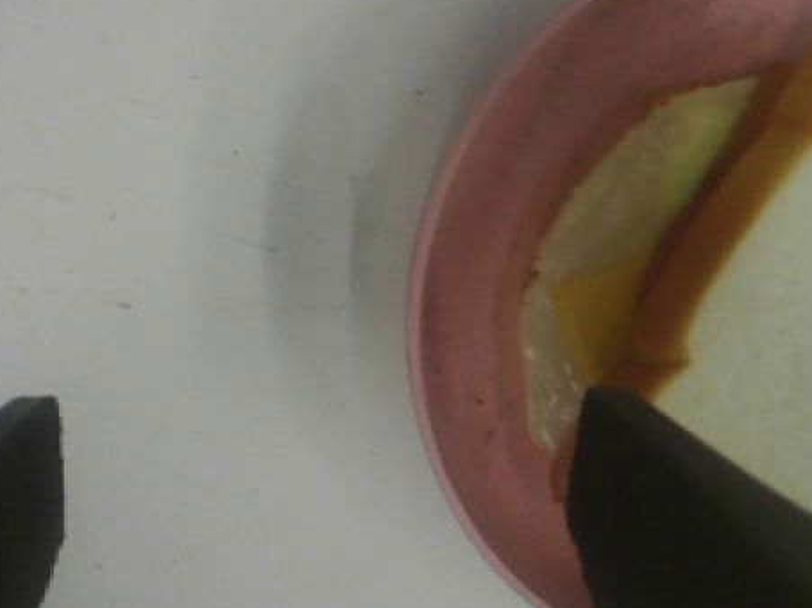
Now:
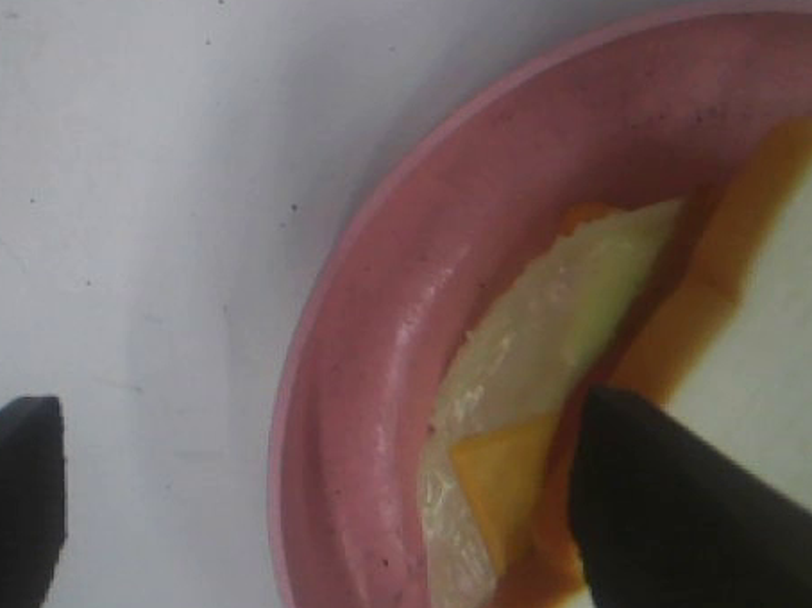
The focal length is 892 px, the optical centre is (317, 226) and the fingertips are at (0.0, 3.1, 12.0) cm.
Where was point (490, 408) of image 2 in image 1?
[588, 253]
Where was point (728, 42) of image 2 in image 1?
out of view
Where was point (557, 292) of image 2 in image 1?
[649, 156]
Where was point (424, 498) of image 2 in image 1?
[526, 334]
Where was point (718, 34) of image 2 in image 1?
out of view
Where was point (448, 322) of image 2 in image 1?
[548, 192]
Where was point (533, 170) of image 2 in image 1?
[627, 61]
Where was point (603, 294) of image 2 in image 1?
[690, 153]
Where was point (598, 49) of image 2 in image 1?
out of view
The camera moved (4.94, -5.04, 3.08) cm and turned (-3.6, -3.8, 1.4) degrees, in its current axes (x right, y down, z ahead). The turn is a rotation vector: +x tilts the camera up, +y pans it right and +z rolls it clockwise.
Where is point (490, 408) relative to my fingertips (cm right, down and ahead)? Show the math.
In image 1: (588, 253)
Lens distortion: small
Corrected for the turn = (588, 253) rotated by (3.6, 3.8, -1.4) degrees = (654, 189)
Disparity in y = 189 - 408 = -219 px
Pixels from centre = 189 - 226 = -37 px
Depth = (focal length * move down - pixels from centre * move ahead) / disparity = (892 * (-5.04) - (-37) * 3.08) / (-219) = (-4495.68 - (-113.96)) / (-219) = -4381.72 / (-219) = 20.0 cm
Right of the camera = (x - centre x) * depth / focal length = (490 - 317) * 20.0 / 892 = 3.9 cm
Down from the camera = (y - centre y) * depth / focal length = (408 - 226) * 20.0 / 892 = 4.1 cm
From the fingertips = (right, down, depth) - fingertips = (3.9, 4.1, 20.0) - (0.0, 3.1, 12.0) = (3.9, 1.0, 8.0) cm
Between the fingers? no
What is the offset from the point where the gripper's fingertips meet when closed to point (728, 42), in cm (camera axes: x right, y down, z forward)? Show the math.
In image 1: out of view, so can't triangulate
Estimated depth ~ 19.1 cm
Right of the camera = (x - centre x) * depth / focal length = (728 - 317) * 19.1 / 892 = 8.8 cm
Down from the camera = (y - centre y) * depth / focal length = (42 - 226) * 19.1 / 892 = -3.9 cm
From the fingertips = (right, down, depth) - fingertips = (8.8, -3.9, 19.1) - (0.0, 3.1, 12.0) = (8.8, -7.0, 7.1) cm
Between the fingers? no
